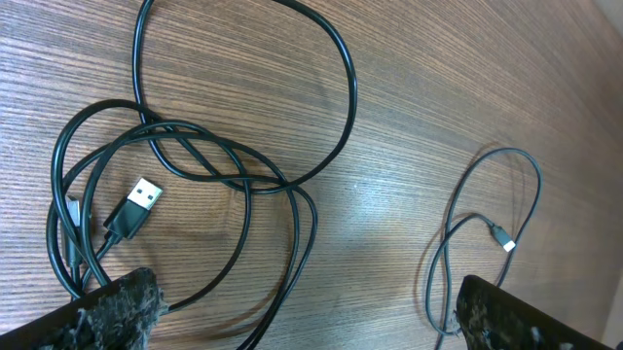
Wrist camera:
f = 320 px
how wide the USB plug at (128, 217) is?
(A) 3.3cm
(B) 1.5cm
(B) 1.5cm
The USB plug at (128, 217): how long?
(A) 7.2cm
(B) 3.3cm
(B) 3.3cm
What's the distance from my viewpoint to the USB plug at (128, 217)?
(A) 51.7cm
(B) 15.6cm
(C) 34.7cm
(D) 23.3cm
(B) 15.6cm
